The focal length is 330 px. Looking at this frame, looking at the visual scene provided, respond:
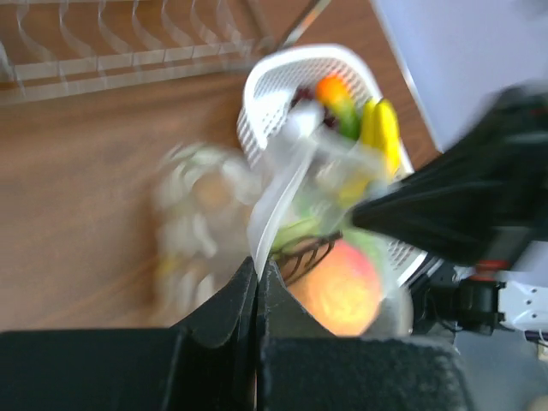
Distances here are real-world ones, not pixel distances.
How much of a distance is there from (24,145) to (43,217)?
0.079 metres

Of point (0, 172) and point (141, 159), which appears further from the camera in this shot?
point (141, 159)

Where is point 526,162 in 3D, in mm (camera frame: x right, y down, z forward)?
(117, -22, 157)

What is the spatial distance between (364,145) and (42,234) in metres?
0.446

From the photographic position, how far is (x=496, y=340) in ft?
2.350

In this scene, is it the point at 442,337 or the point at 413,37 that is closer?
the point at 442,337

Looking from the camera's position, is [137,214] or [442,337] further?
[442,337]

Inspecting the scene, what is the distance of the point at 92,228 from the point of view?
37.1 cm

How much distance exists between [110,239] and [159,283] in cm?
7.6

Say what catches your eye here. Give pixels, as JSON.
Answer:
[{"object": "peach", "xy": [341, 287]}]

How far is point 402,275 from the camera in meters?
0.489

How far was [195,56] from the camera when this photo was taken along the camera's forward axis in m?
0.468

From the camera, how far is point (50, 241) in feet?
1.147

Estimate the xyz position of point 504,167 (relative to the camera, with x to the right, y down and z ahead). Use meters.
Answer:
(0.111, -0.020, 0.163)

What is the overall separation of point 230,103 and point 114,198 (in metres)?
0.211

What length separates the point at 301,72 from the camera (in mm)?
500

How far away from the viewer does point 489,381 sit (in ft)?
2.235

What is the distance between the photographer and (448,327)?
62.9 centimetres
